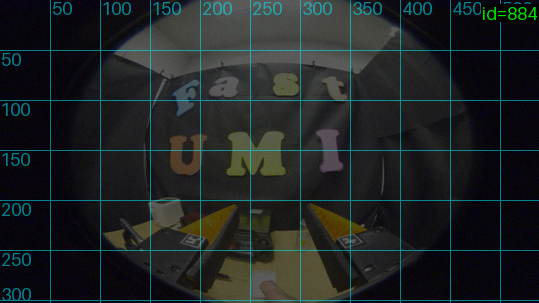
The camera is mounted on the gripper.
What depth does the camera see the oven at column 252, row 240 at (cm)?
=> 34.7
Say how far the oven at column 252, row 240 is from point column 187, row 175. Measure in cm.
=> 66.5
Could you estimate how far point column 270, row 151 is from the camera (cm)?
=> 82.3
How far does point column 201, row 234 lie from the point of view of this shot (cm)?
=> 7.5
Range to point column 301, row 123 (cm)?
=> 83.7
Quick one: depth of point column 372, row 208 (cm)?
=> 70.0
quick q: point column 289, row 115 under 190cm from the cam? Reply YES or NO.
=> YES
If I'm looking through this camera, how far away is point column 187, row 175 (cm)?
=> 76.5
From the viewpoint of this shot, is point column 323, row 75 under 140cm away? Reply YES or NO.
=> YES
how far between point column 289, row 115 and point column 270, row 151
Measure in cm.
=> 30.2
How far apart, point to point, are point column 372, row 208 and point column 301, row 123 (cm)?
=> 87.7
